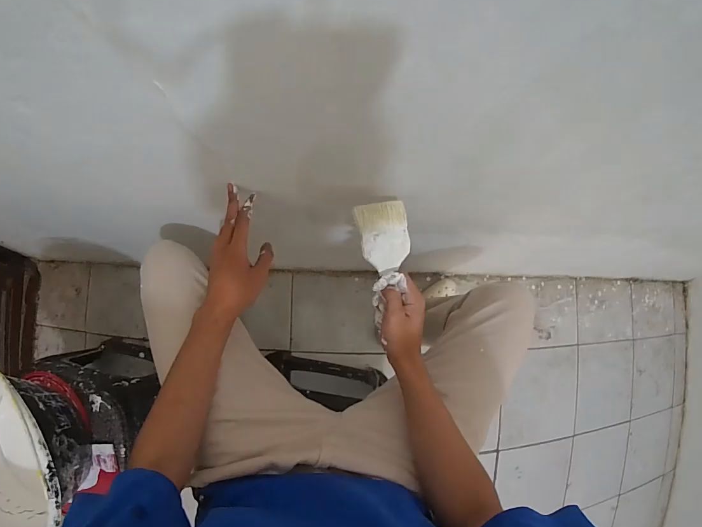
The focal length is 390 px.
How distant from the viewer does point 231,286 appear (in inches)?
18.55

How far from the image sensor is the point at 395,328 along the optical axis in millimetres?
462

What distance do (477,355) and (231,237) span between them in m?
0.38

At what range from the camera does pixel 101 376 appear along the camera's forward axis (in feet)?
1.92

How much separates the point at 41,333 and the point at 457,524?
1210mm

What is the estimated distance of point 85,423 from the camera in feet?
1.58

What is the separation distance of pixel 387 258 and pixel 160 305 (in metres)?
0.32

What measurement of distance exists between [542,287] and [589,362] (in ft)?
1.07

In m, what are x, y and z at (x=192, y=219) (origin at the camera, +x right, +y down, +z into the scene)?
(-0.268, -0.076, 0.626)

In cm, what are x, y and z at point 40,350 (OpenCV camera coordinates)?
(-95.3, 27.8, 90.3)

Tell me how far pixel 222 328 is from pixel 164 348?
0.334ft

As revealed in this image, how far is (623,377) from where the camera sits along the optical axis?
1140 millimetres

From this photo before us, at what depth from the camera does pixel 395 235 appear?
501mm

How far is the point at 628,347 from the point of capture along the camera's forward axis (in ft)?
3.84

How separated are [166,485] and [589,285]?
1.36 meters

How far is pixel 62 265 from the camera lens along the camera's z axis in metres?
0.95

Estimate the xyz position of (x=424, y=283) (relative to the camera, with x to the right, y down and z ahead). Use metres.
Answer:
(0.210, 0.057, 1.113)

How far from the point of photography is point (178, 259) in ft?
1.70

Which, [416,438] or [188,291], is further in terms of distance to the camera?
[188,291]
